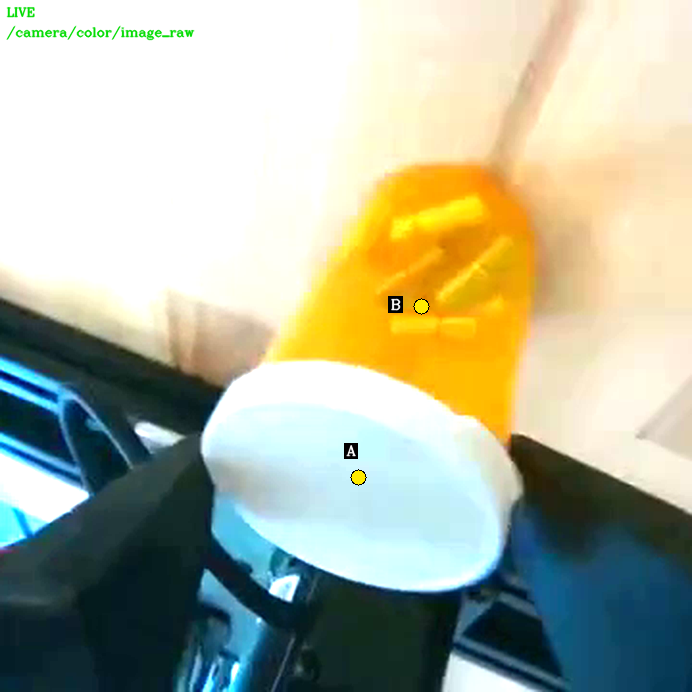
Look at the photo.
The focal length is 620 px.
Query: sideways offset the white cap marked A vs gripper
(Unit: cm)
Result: left 0.2
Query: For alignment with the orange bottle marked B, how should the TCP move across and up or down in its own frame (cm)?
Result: right 0.9, up 2.9
